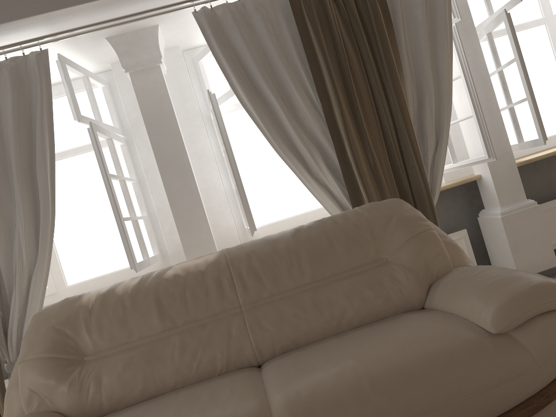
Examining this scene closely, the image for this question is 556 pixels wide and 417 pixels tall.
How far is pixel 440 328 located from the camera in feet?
5.18

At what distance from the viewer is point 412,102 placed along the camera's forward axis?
2848 millimetres

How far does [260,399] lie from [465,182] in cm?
247

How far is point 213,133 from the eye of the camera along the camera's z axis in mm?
3547

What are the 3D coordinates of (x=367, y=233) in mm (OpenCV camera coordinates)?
(384, 108, 2058)

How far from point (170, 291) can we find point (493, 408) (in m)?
1.23

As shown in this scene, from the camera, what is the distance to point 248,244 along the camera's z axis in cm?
215

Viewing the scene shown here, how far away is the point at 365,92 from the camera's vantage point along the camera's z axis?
2783 mm

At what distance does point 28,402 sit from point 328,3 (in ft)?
7.94

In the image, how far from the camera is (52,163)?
2.63 meters

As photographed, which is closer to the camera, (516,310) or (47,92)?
(516,310)

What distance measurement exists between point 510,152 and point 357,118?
1.29 m

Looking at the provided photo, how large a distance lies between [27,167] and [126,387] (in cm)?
147

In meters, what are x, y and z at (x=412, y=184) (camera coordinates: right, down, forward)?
(0.78, -0.14, 2.79)

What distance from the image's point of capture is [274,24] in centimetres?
278

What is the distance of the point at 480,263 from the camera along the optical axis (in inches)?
144

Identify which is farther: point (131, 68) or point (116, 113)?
point (116, 113)

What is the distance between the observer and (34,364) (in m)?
1.82

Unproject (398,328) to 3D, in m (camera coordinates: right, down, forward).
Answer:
(0.42, 0.42, 1.69)

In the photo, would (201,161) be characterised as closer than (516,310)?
No

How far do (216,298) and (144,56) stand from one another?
1.79 meters

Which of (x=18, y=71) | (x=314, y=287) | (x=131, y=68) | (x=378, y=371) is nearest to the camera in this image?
(x=378, y=371)

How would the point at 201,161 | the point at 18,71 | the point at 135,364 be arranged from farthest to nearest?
1. the point at 201,161
2. the point at 18,71
3. the point at 135,364
